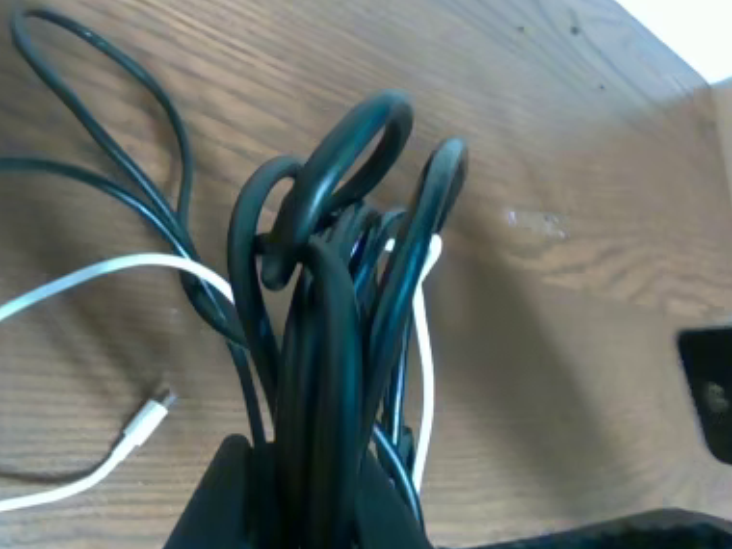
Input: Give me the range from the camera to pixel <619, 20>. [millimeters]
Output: 712
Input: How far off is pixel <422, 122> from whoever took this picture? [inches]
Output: 16.3
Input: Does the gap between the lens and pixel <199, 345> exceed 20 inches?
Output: No.
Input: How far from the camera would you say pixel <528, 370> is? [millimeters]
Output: 452
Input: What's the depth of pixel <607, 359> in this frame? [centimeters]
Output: 54.0
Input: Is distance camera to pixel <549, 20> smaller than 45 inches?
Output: Yes.
